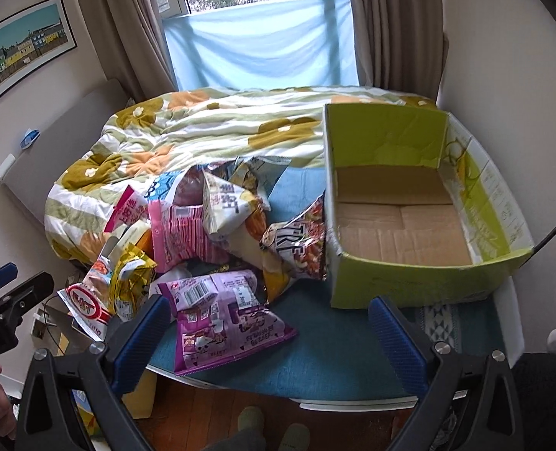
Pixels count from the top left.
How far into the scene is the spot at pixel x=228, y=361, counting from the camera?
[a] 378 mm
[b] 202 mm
b
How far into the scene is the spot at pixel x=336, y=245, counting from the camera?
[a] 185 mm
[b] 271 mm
a
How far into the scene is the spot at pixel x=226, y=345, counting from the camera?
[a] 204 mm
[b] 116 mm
a
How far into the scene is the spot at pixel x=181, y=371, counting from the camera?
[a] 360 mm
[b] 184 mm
b
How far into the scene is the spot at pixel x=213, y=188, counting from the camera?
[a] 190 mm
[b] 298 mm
b
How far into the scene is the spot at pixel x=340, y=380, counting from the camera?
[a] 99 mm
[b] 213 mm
b
